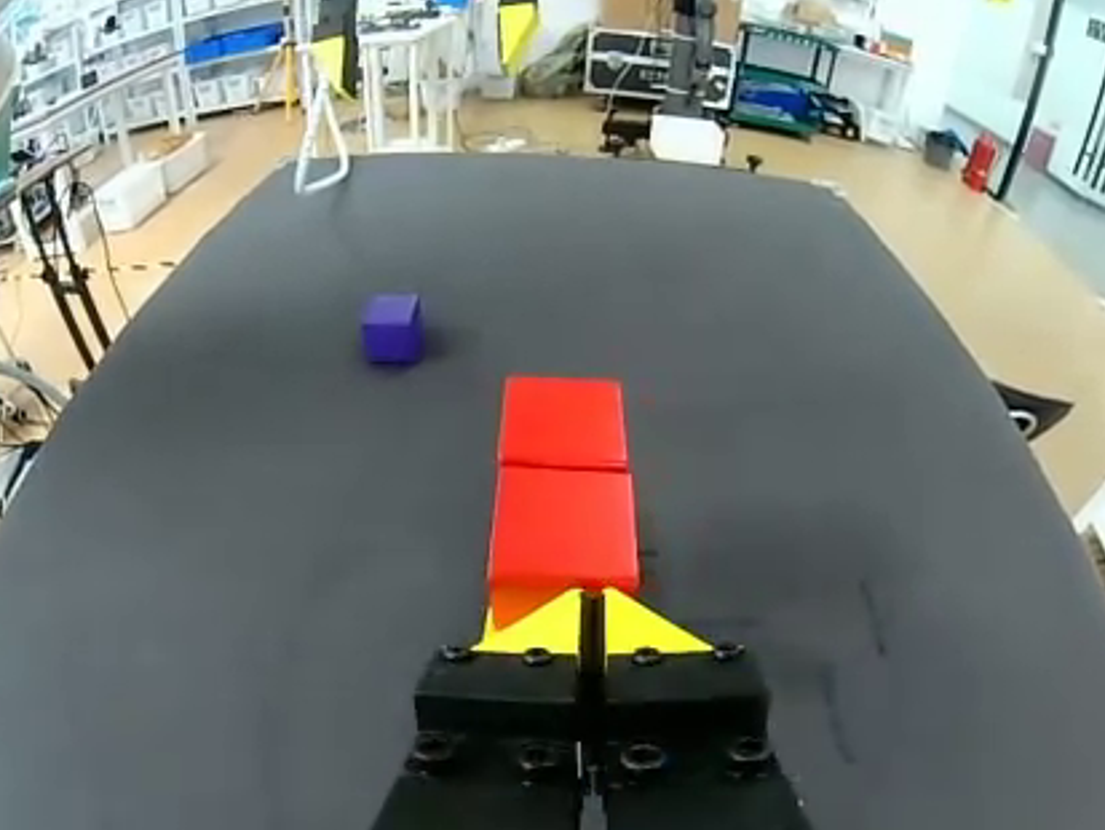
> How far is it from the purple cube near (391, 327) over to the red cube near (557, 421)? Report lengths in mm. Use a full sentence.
The purple cube near (391, 327) and the red cube near (557, 421) sit about 207 millimeters from each other.
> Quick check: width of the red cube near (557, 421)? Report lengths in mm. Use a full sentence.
The red cube near (557, 421) measures 30 millimeters across.
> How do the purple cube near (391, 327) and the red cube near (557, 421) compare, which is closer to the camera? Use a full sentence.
Measured from the camera, the closer of the purple cube near (391, 327) and the red cube near (557, 421) is the red cube.
